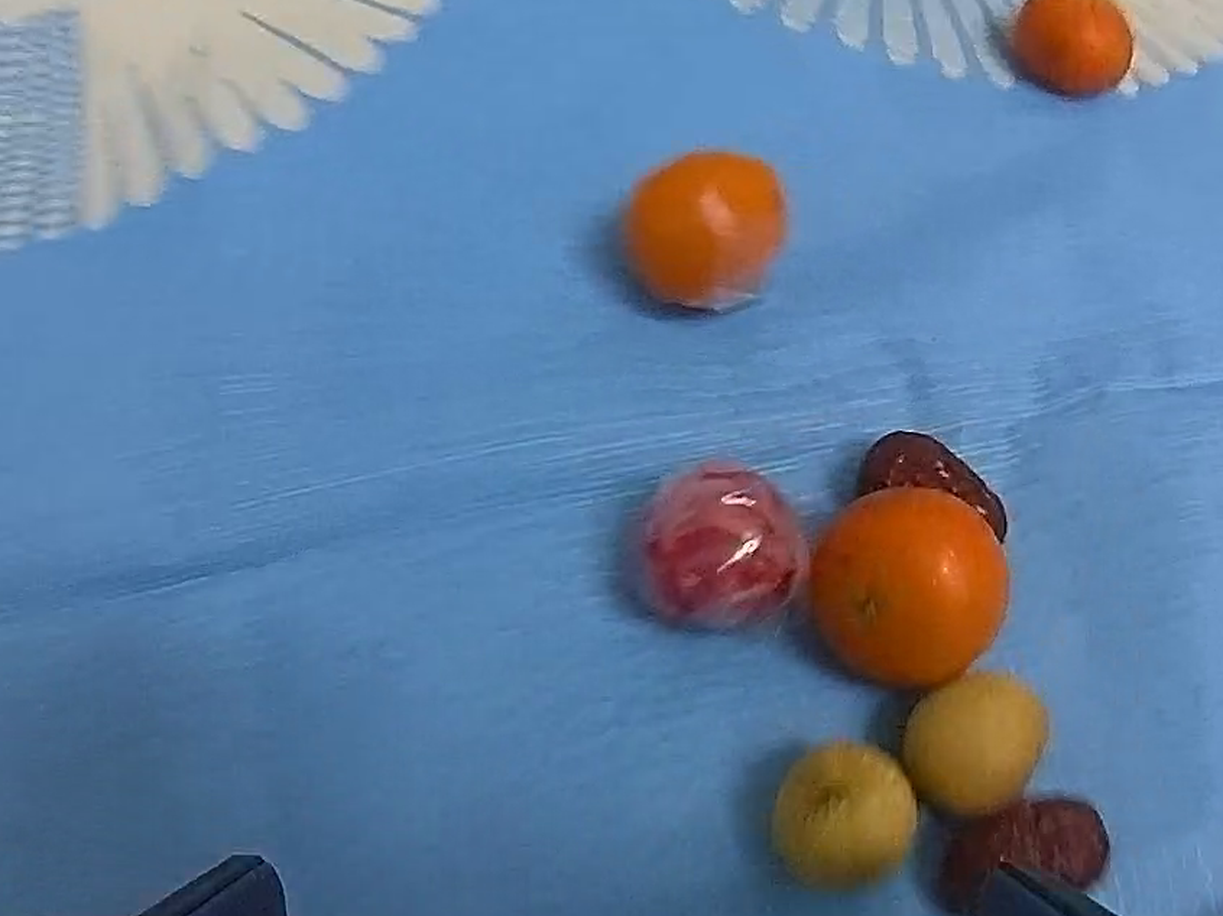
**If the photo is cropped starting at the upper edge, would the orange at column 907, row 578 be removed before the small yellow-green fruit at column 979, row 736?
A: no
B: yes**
B

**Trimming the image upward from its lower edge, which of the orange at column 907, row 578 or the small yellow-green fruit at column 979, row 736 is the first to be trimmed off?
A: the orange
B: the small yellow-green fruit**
B

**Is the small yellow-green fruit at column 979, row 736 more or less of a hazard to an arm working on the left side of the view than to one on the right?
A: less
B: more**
A

